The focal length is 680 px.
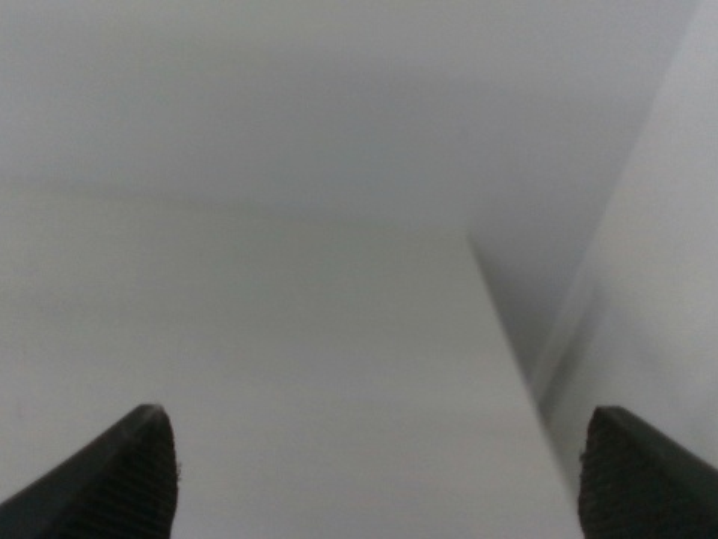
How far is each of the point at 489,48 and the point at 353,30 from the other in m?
0.119

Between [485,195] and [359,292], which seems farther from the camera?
[485,195]

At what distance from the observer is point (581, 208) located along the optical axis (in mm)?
695

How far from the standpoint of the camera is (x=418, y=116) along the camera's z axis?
62.0 cm

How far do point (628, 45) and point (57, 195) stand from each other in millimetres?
519

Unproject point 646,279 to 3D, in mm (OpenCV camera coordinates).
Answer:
(258, 9, 613)

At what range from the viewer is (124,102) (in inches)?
23.17

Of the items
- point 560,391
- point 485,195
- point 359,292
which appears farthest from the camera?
point 560,391

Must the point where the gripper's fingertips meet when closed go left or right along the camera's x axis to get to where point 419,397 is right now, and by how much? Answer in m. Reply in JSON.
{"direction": "right", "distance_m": 0.037}

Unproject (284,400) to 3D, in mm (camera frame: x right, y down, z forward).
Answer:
(-48, 85, 438)

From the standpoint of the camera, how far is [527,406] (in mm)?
489

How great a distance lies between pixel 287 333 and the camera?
49.4cm

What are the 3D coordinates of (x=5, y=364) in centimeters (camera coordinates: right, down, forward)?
(-21.7, 5.8, 41.5)

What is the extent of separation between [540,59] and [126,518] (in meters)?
0.583

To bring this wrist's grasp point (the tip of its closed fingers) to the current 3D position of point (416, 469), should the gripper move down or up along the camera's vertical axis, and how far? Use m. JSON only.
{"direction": "down", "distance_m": 0.091}

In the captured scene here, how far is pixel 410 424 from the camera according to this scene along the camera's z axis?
44.5cm

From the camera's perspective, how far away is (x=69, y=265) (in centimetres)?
51.3

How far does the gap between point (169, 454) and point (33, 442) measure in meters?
0.309

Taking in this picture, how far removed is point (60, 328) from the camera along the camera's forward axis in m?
0.450

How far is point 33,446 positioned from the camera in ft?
1.220

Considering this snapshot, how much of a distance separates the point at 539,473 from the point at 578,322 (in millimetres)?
308

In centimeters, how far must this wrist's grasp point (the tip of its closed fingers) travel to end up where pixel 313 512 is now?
27.8

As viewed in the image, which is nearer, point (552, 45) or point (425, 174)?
point (552, 45)

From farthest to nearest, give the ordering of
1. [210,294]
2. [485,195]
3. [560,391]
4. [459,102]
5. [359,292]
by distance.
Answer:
[560,391]
[485,195]
[459,102]
[359,292]
[210,294]

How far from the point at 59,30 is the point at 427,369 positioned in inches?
16.03

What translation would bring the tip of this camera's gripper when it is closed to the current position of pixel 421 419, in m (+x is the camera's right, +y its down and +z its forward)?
(0.037, 0.068, 0.331)

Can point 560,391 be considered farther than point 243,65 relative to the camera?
Yes
